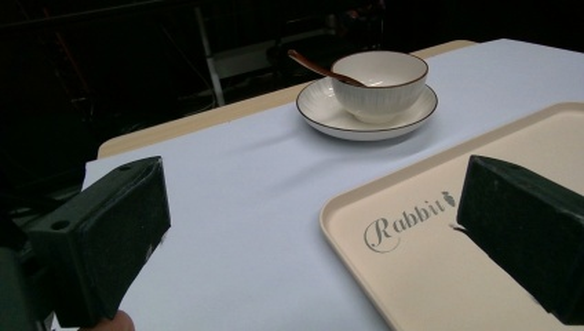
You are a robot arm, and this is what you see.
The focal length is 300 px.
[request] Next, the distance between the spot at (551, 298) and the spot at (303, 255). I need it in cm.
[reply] about 19.5 cm
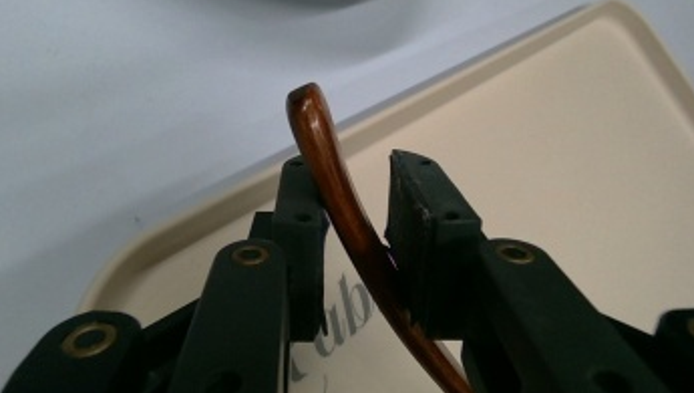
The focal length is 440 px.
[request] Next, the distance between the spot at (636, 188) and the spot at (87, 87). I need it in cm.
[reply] about 27.2 cm
